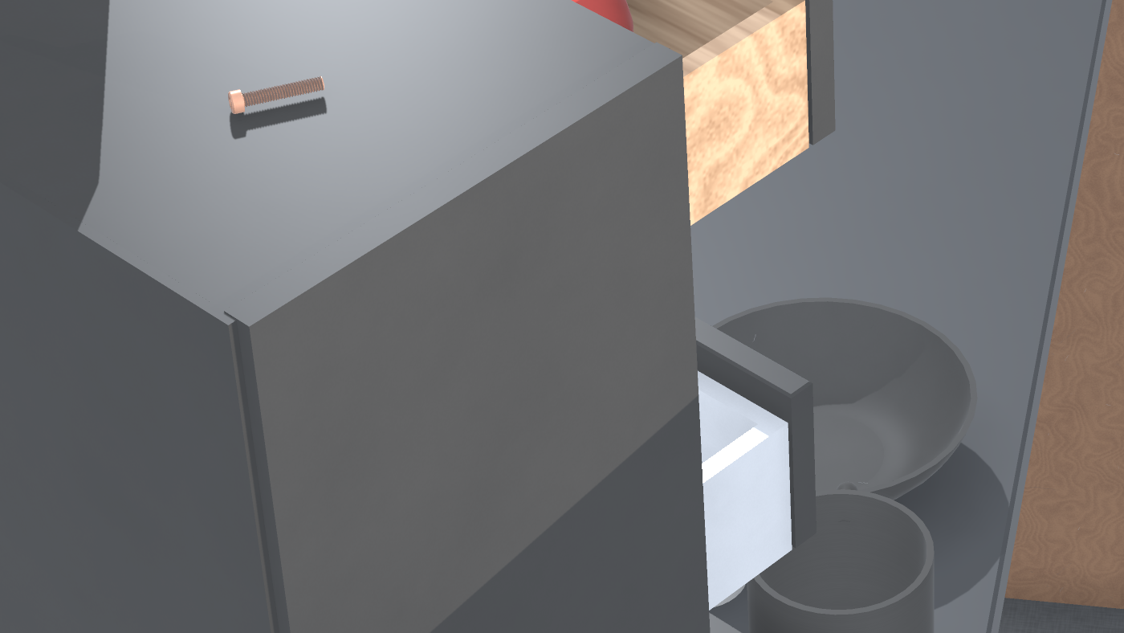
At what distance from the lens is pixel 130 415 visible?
1347mm

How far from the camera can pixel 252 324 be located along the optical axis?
126.7 cm

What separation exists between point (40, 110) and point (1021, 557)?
1495mm

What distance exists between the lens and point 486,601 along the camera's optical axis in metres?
1.419

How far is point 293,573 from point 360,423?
5.4 centimetres

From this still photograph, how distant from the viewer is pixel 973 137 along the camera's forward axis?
2.124 metres

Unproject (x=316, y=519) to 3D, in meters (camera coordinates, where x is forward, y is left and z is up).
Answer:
(1.331, 0.080, -0.066)

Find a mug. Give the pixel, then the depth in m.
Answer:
[850, 572], 1.786 m

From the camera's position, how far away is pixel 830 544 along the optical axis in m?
1.777

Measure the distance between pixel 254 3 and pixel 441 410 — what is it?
0.163m

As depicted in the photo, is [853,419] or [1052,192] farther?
[1052,192]

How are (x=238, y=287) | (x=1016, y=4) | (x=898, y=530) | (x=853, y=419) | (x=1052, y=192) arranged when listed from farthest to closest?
1. (x=1016, y=4)
2. (x=1052, y=192)
3. (x=853, y=419)
4. (x=898, y=530)
5. (x=238, y=287)

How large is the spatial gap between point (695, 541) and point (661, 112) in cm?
19.7

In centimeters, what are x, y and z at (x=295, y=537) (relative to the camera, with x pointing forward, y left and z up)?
(132.7, 8.7, -7.2)

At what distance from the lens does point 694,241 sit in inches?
81.43

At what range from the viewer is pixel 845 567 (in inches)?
70.27

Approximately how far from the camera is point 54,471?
141.0 cm

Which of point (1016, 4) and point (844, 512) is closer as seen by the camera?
point (844, 512)
